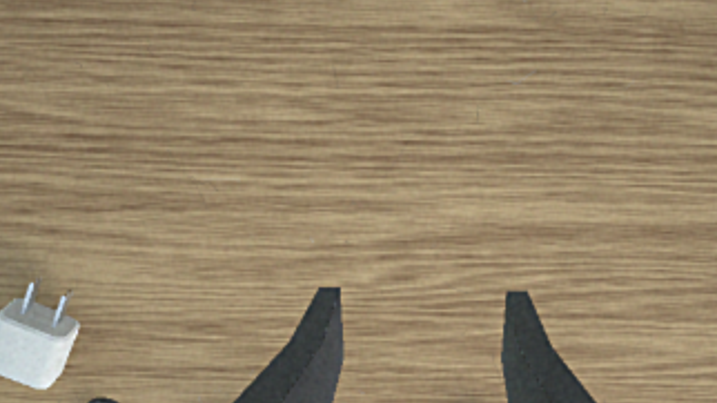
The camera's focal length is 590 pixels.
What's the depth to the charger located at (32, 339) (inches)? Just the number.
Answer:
10
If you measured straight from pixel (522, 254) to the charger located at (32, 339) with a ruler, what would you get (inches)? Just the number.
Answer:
8
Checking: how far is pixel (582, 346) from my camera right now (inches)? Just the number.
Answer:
10
